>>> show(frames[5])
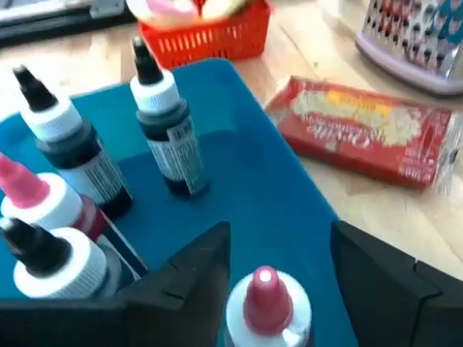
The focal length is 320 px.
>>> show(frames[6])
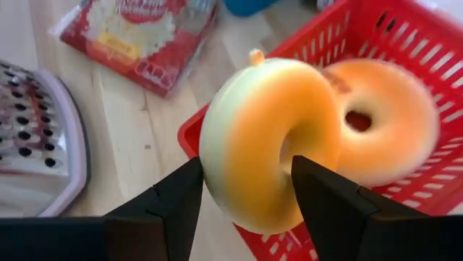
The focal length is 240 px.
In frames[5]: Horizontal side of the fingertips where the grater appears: right
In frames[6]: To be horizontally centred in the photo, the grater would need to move right.
